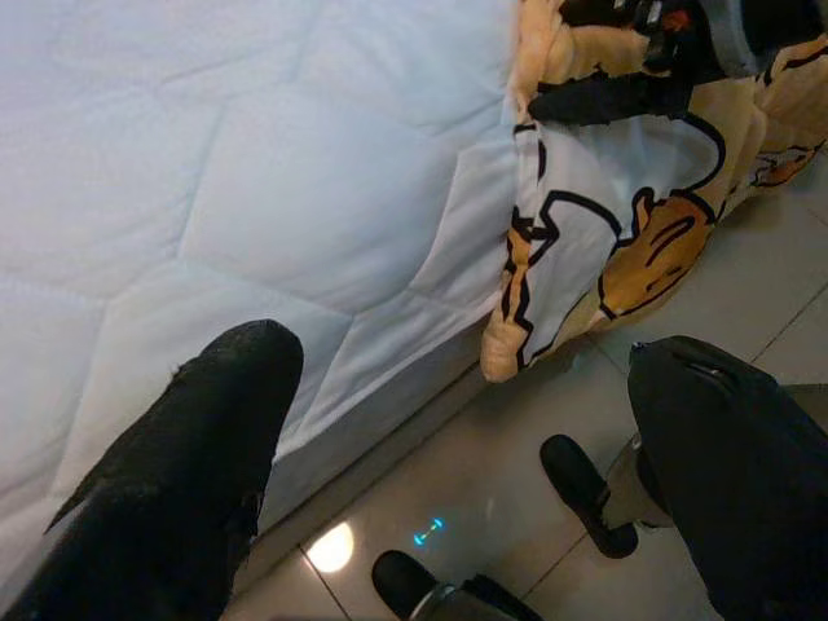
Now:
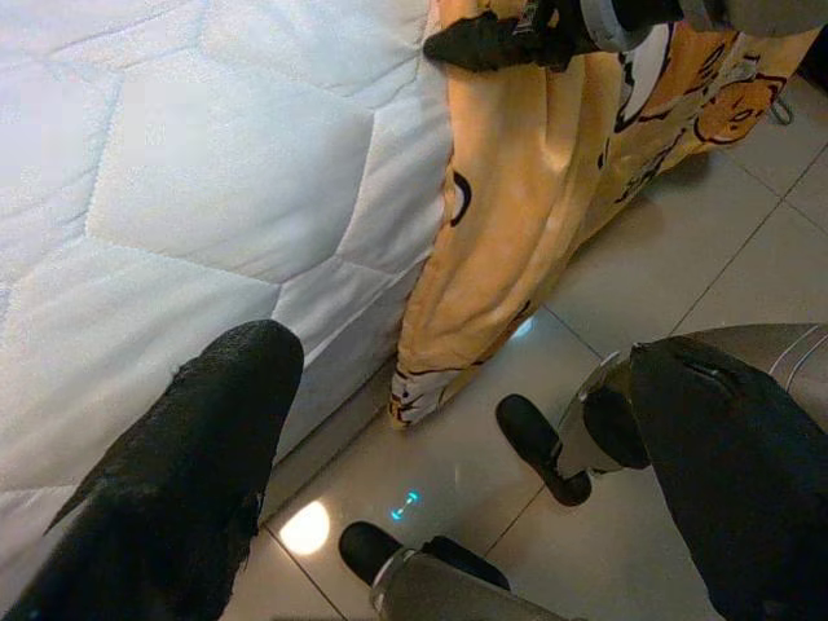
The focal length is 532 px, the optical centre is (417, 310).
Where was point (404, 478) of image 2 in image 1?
[440, 508]
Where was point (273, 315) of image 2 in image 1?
[342, 343]
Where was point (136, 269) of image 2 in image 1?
[222, 294]
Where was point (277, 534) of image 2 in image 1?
[308, 554]
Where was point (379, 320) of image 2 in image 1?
[441, 354]
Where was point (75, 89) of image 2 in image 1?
[181, 119]
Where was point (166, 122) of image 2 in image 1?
[261, 153]
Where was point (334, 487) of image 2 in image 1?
[370, 511]
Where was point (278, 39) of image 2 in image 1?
[372, 78]
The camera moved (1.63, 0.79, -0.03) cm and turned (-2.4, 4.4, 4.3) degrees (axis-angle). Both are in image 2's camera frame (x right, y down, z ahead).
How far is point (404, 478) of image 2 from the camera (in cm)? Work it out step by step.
Match in image 1: (440, 508)
Lens distortion: small
With the camera's turn undone = (440, 508) rotated by (2.4, -4.4, -4.3) degrees = (413, 482)
Shift in x = 413 - 404 = 9 px, too small to triangulate
Estimated depth ≈ 75.7 cm
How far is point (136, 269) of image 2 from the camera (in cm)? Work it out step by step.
Match in image 1: (222, 294)
Lens distortion: small
With the camera's turn undone = (222, 294) rotated by (2.4, -4.4, -4.3) degrees = (172, 288)
Shift in x = 172 - 136 = 36 px
Pixels from centre = 172 - 417 = -245 px
Depth = (focal length × move right - pixels from centre × move ahead) / shift = (532 × 1.63 - (-245) × (-0.03)) / 36 = (867.16 - 7.35) / 36 = 859.81 / 36 = 23.9 cm
